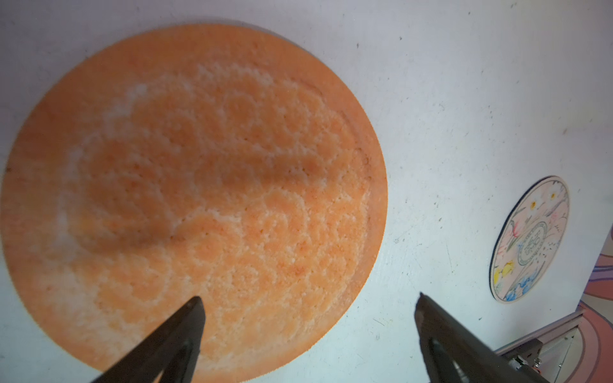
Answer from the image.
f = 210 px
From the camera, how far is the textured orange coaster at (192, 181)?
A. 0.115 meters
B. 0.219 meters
A
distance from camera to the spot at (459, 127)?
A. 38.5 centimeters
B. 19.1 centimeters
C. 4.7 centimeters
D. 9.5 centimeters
B
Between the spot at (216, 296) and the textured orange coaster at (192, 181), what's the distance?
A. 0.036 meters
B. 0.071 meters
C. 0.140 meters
B
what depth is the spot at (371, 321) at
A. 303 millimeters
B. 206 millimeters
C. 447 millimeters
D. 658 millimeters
B
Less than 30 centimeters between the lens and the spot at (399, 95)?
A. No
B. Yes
B
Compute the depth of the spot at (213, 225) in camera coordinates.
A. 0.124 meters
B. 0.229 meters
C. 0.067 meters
A
